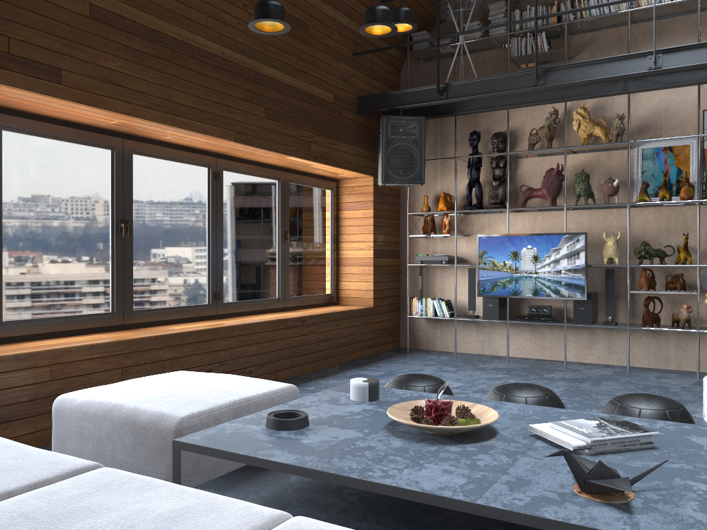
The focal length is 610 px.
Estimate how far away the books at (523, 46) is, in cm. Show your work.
Opposite edges: (523, 36), (522, 55)
Real size ≈ 19.2 cm
Size in the image = sqrt((523 - 522)^2 + (55 - 36)^2) = 19 px
Distance from the camera = focal length * real size / size in the image = 610 * 19.2 / 19 = 616.4 cm
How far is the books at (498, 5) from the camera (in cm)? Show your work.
Opposite edges: (487, 5), (509, 4)
Real size ≈ 22.8 cm
Size in the image = sqrt((509 - 487)^2 + (5 - 4)^2) = 22 px
Distance from the camera = focal length * real size / size in the image = 610 * 22.8 / 22 = 632.2 cm
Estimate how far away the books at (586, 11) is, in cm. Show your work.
Opposite edges: (586, 0), (586, 18)
Real size ≈ 17.5 cm
Size in the image = 18 - 0 = 18 px
Distance from the camera = focal length * real size / size in the image = 610 * 17.5 / 18 = 593.1 cm
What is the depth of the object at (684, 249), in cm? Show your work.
Opposite edges: (683, 233), (683, 264)
Real size ≈ 28.4 cm
Size in the image = 264 - 233 = 31 px
Distance from the camera = focal length * real size / size in the image = 610 * 28.4 / 31 = 558.8 cm
